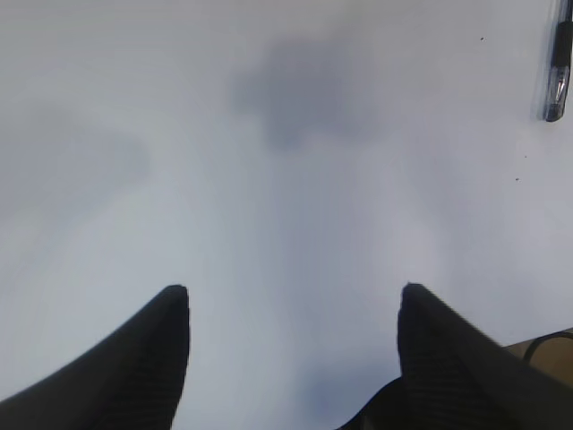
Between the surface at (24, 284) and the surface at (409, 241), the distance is 23.9 cm.
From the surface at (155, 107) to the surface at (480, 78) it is 21.3 cm.
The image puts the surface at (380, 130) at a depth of 28.9 cm.
